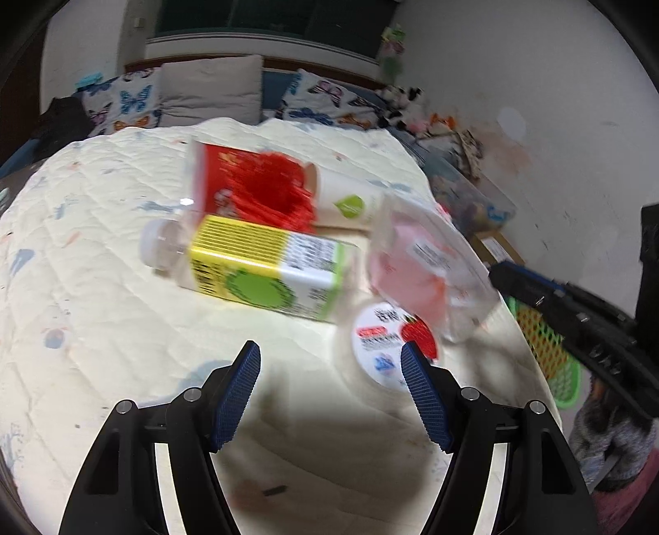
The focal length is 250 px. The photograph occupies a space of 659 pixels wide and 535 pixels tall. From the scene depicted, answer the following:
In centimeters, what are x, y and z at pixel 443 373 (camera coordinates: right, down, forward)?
(4.5, 3.7, 8.7)

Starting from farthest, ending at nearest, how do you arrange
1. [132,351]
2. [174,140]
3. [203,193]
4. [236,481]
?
[174,140] → [203,193] → [132,351] → [236,481]

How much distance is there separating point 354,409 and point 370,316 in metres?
0.070

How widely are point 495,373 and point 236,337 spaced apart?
0.813 ft

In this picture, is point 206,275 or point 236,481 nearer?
point 236,481

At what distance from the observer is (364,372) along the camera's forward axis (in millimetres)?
160

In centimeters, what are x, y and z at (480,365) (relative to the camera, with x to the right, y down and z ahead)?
(15.0, 8.5, 21.0)

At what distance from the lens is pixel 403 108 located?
1.292m

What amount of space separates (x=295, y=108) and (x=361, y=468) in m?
1.540

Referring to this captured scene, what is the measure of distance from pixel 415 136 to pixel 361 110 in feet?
1.201

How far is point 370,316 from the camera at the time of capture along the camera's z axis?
18.9 cm

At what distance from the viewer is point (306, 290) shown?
0.519 ft

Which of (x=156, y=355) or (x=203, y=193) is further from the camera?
(x=203, y=193)

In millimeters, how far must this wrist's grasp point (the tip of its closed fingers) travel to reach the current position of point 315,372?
49

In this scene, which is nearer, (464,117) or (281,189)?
(281,189)

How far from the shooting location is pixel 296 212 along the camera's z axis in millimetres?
194

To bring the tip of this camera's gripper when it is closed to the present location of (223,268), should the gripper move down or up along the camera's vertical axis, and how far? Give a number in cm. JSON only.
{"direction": "up", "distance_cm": 4.2}

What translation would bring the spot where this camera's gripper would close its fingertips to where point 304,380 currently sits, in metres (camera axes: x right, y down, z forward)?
(-0.016, 0.033, 0.032)

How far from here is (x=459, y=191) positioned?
2.887 feet

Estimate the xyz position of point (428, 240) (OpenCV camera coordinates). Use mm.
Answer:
(68, -27, 163)

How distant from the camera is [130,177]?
24.4cm

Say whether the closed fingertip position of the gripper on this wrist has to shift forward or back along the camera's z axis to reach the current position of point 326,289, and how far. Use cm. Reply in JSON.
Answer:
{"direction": "forward", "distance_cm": 2.5}

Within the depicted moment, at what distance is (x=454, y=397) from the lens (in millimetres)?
74

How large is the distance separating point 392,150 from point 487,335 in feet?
1.343

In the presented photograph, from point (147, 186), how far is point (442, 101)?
64.48 inches

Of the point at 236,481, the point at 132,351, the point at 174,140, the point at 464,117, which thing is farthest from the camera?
the point at 464,117

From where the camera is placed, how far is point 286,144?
0.394m
